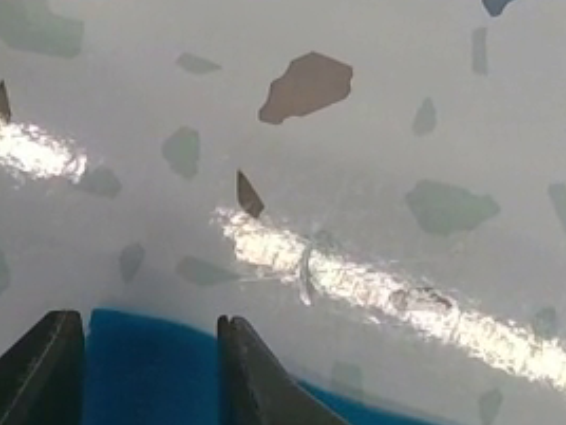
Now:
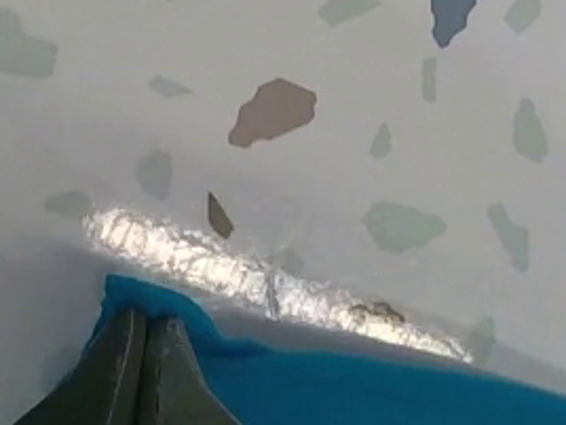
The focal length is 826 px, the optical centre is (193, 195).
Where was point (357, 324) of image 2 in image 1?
[399, 311]
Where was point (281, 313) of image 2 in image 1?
[316, 297]
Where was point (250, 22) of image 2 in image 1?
out of view
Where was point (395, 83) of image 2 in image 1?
[441, 55]
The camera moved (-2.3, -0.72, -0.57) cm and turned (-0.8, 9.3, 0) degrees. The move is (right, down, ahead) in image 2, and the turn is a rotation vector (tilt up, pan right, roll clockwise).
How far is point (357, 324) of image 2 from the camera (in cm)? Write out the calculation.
Match in image 1: (399, 311)
Lens distortion: small
Corrected for the turn = (399, 311) rotated by (0.8, -9.3, 0) degrees = (261, 296)
Shift in x = 261 − 357 = -96 px
Pixels from centre = 261 − 193 = 68 px
Depth = (focal length × move right − pixels from centre × move ahead) / shift = (826 × (-2.3) − 68 × (-0.57)) / (-96) = (-1899.8 − (-38.76)) / (-96) = -1861.04 / (-96) = 19.4 cm
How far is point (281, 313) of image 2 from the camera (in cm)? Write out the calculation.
Match in image 1: (316, 297)
Lens distortion: small
Corrected for the turn = (316, 297) rotated by (0.8, -9.3, 0) degrees = (181, 284)
Shift in x = 181 − 281 = -100 px
Pixels from centre = 181 − 193 = -12 px
Depth = (focal length × move right − pixels from centre × move ahead) / shift = (826 × (-2.3) − (-12) × (-0.57)) / (-100) = (-1899.8 − 6.84) / (-100) = -1906.64 / (-100) = 19.1 cm
